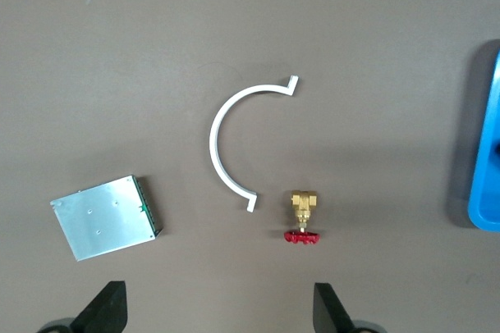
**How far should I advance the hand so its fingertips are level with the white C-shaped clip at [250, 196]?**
11.6 in or so.

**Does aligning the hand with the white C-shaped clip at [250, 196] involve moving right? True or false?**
true

